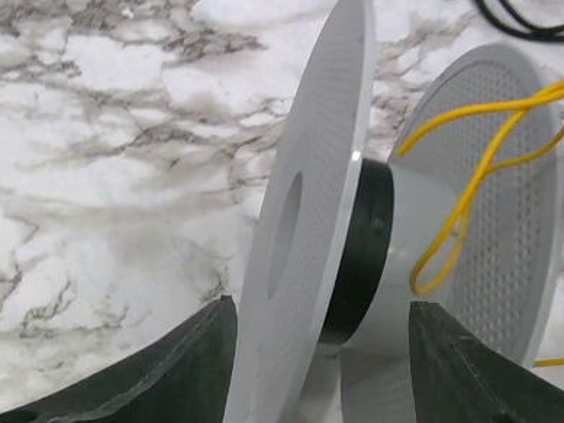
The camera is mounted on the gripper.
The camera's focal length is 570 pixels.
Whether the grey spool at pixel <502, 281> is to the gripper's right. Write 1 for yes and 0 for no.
1

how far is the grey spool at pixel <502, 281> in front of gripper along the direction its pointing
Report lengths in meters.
I'd say 0.025 m.

